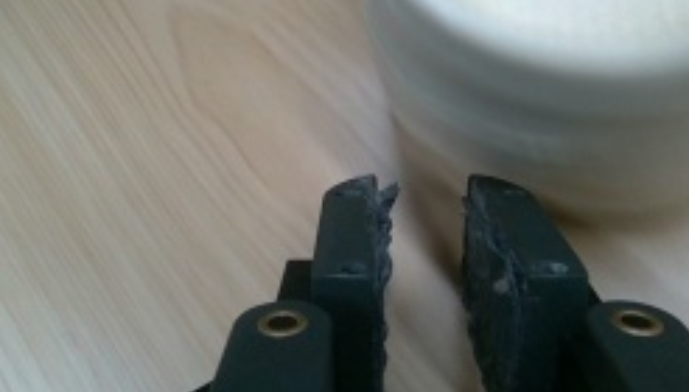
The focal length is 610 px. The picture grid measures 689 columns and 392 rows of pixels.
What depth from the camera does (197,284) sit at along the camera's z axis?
128 millimetres

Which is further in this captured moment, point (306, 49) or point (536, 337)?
point (306, 49)

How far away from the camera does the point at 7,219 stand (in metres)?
0.15

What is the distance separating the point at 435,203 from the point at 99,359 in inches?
2.96

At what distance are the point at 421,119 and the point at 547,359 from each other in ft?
0.21

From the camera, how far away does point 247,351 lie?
2.60 inches

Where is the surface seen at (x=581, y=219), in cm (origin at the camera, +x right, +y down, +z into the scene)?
(4.3, 0.4, 10.9)

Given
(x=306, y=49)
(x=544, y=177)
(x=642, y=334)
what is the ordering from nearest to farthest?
1. (x=642, y=334)
2. (x=544, y=177)
3. (x=306, y=49)

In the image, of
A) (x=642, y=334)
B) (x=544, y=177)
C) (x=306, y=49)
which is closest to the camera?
(x=642, y=334)

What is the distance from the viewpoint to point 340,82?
0.14m

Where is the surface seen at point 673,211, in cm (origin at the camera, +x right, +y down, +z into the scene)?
(6.3, 0.3, 11.2)

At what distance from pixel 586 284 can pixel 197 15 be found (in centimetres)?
12.6

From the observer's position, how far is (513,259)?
75mm

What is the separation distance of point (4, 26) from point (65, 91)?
35mm

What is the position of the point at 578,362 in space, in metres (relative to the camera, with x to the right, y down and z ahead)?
(0.027, 0.019, 0.070)

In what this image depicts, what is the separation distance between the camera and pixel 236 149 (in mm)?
140

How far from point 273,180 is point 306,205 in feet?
0.03

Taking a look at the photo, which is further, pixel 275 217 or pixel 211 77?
pixel 211 77

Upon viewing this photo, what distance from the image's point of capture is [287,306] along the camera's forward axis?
0.240 ft

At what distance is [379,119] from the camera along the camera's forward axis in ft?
0.44

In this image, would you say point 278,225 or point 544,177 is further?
point 278,225

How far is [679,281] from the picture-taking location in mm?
107

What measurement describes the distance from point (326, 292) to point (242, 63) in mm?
91
